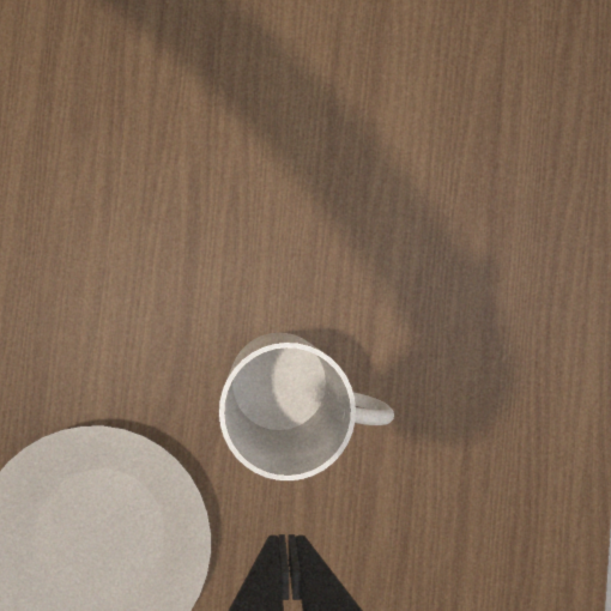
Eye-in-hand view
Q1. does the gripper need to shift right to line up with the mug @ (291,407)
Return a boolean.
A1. true

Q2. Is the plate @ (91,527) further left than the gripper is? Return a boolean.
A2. true

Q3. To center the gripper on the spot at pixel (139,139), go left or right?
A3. left

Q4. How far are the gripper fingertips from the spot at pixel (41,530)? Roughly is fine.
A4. approximately 32 cm

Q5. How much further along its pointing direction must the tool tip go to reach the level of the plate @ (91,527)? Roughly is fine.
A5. approximately 23 cm

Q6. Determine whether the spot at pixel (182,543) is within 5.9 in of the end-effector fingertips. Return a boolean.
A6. false

